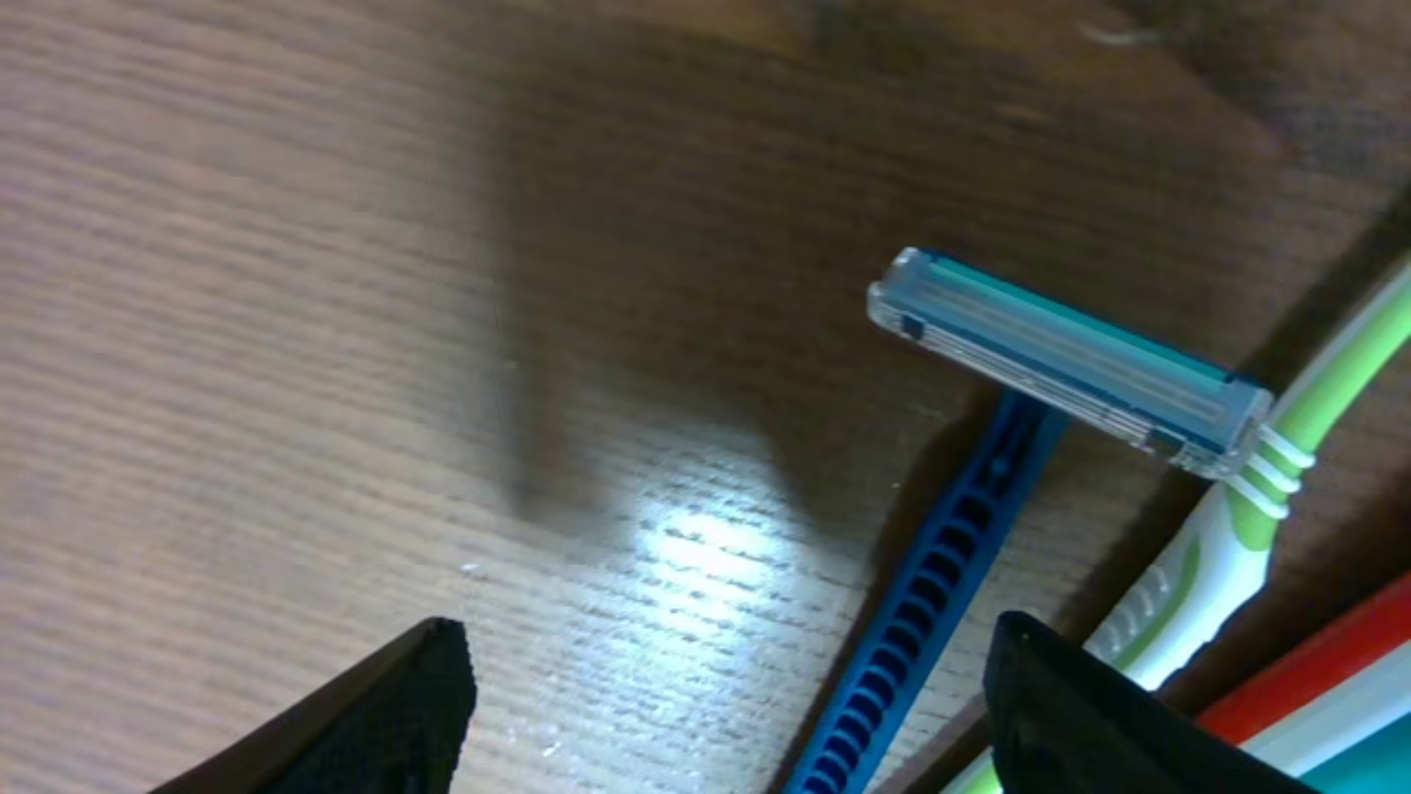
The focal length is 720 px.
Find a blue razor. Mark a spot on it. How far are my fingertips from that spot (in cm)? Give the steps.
Where the fingertips would meet: at (703, 652), depth ≈ 9.5 cm
Blue razor: at (1114, 378), depth ≈ 8.0 cm
Forward = object depth - fingertip depth = 8.0 - 9.5 = -1.5 cm
Right of the fingertips ≈ 4.6 cm
Down from the fingertips ≈ -3.6 cm
Total distance = sqrt(forward^2 + right^2 + down^2) = sqrt((-1.5)^2 + 4.6^2 + (-3.6)^2) = 6.0 cm
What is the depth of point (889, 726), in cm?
11.7
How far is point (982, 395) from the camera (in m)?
0.101
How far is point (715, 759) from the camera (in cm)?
12.7
